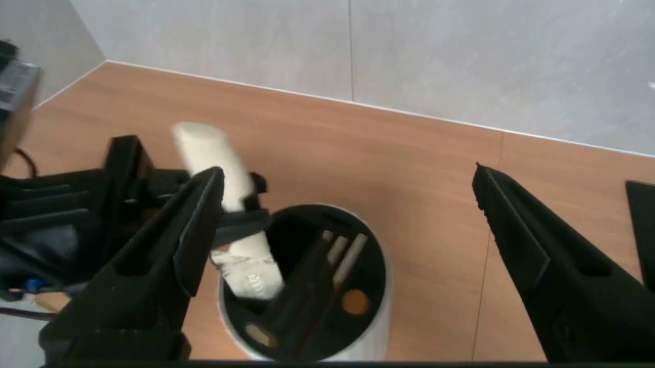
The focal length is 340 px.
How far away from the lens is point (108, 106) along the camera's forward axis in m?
0.85

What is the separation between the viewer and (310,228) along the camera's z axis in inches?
13.81

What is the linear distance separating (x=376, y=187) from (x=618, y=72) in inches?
14.82

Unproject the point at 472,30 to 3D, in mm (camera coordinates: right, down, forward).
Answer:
(219, -232, 497)

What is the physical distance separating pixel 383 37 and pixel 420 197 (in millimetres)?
276

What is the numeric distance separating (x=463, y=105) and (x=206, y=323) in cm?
53.8

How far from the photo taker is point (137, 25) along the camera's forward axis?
2.536 feet

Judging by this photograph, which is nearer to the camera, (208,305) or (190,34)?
(208,305)

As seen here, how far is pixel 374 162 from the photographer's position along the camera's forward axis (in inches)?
24.00

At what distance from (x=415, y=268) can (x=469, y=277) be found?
0.07 metres

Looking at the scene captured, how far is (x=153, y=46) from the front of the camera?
806 mm

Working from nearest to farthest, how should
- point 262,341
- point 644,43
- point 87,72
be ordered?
point 262,341 → point 644,43 → point 87,72

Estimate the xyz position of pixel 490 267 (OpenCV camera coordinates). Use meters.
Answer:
(0.222, 0.112, 0.448)

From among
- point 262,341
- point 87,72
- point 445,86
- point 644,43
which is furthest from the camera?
point 87,72

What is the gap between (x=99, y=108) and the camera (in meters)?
0.85

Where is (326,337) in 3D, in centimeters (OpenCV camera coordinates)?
(0.1, 13.8, 29.9)

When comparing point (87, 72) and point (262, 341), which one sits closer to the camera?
point (262, 341)

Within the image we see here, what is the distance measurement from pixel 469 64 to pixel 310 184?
1.075 ft

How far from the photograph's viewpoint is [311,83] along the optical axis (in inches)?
27.44

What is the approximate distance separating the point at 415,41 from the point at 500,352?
46.0 centimetres

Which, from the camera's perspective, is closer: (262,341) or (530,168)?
(262,341)

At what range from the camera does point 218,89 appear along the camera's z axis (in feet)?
2.66

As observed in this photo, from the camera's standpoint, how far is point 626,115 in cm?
49.6
